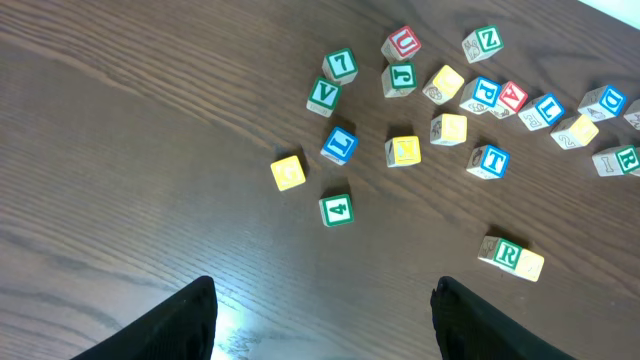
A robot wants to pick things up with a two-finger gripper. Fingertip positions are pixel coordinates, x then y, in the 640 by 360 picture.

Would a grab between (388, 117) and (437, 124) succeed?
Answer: No

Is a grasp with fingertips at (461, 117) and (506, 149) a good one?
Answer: No

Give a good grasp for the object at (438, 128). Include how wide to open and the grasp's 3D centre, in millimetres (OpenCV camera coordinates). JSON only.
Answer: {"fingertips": [[421, 115], [465, 150]], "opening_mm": 70, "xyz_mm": [147, -58, 394]}

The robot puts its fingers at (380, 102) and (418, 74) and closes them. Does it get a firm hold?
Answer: Yes

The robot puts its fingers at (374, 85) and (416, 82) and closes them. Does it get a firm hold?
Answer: Yes

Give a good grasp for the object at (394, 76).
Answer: [[370, 101], [420, 67]]

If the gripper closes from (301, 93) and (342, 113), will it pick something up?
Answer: Yes

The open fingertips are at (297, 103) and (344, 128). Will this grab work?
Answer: No

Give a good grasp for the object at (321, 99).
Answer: [[302, 91], [343, 109]]

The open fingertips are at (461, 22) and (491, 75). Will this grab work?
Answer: Yes

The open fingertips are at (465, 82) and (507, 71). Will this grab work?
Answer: No

